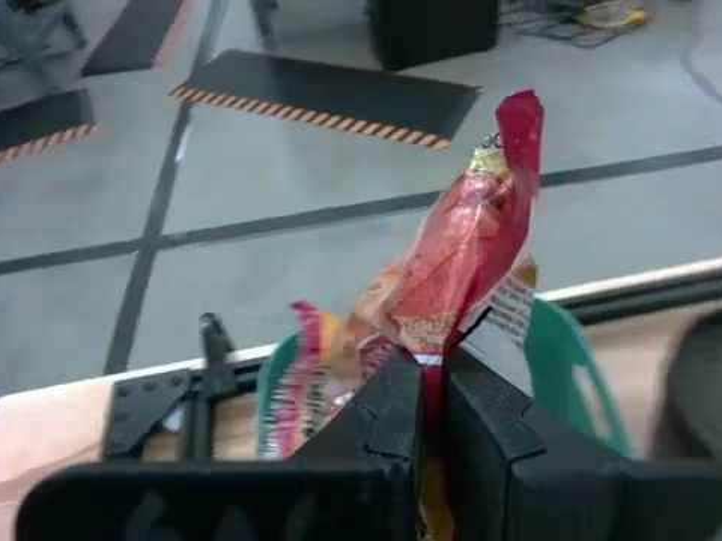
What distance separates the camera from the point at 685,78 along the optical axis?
208.2 cm

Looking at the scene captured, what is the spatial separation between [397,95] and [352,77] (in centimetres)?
30.4

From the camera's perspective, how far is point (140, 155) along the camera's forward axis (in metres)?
2.208

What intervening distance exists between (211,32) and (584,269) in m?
2.611

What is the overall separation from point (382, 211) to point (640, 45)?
1657mm

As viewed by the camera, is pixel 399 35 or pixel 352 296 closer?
pixel 352 296

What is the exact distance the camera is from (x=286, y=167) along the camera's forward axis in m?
2.000

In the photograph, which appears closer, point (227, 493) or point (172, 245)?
point (227, 493)

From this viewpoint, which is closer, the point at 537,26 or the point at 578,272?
the point at 578,272

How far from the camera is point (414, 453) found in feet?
0.203

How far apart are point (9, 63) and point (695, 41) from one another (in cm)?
379.5

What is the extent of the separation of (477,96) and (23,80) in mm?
2597

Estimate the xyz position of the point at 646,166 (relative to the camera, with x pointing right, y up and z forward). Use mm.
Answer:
(1058, 388, 1754)

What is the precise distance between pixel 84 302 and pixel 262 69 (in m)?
1.522

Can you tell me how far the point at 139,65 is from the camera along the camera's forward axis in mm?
2826

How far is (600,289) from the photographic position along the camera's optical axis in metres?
0.406

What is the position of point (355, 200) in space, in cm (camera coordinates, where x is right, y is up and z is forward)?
(-1.7, 25.7, 180.6)

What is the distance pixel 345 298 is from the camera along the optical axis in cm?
151.4

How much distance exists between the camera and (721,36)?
7.425 feet

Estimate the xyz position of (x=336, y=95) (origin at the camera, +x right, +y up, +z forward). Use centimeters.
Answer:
(-11.5, 82.7, 231.3)

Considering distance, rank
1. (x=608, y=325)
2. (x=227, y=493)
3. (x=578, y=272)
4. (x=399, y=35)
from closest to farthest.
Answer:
1. (x=227, y=493)
2. (x=608, y=325)
3. (x=578, y=272)
4. (x=399, y=35)

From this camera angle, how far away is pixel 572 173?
70.20 inches

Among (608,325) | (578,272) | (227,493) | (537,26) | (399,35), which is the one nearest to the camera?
(227,493)
